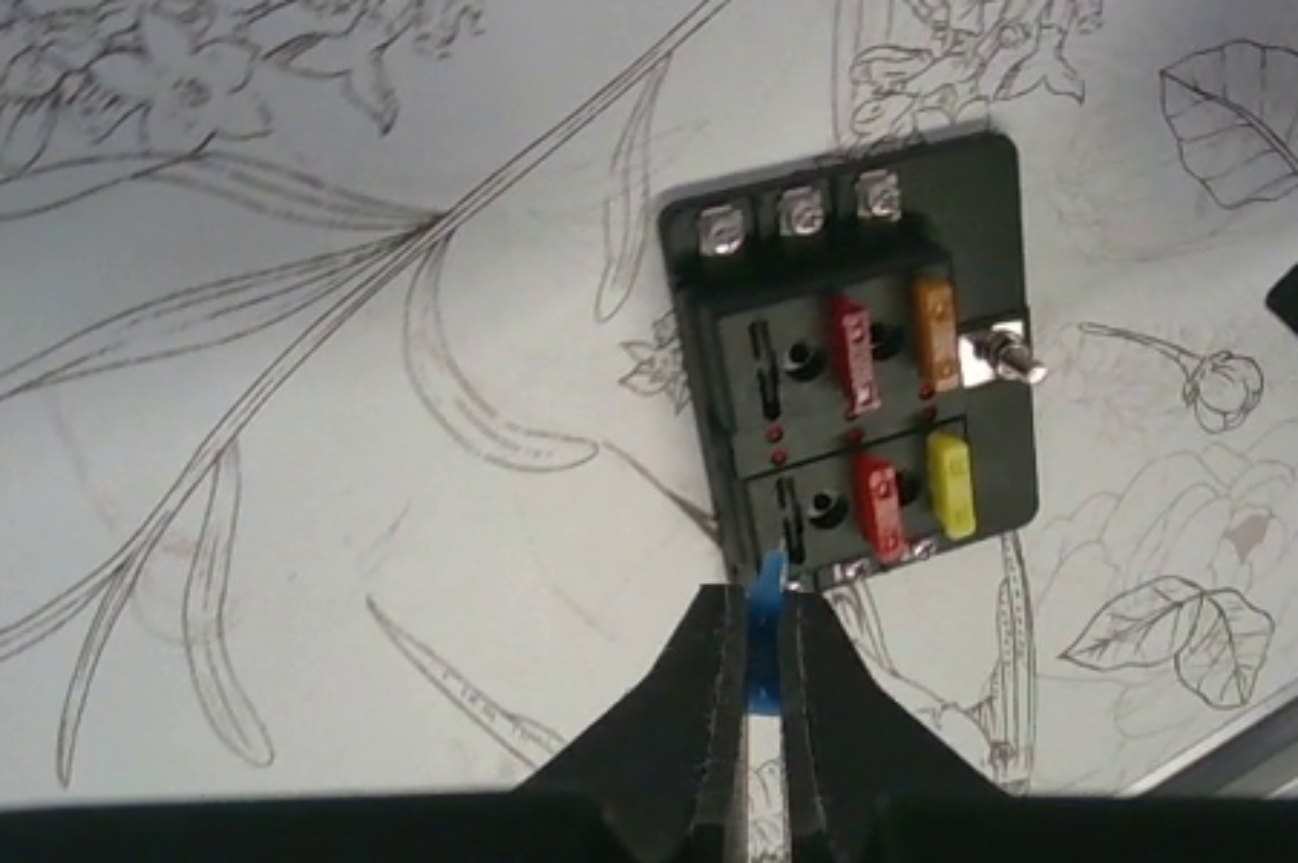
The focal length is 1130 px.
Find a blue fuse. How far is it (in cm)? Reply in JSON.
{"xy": [769, 588], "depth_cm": 14.3}
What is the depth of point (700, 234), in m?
0.20
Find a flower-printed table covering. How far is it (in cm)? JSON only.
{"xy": [283, 104], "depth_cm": 17.5}
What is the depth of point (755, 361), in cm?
19.9
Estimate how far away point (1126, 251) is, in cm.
23.7
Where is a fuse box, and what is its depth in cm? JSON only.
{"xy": [847, 297], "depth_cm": 19.8}
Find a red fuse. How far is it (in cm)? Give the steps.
Pixel: (879, 507)
Edges: (871, 457), (886, 562)
Apparent size = √((886 − 871)² + (562 − 457)²) = 106 px
Real size ≈ 2.0 cm
Depth = focal length × real size ÷ apparent size = 1130 × 2.0 ÷ 106 = 21.3 cm
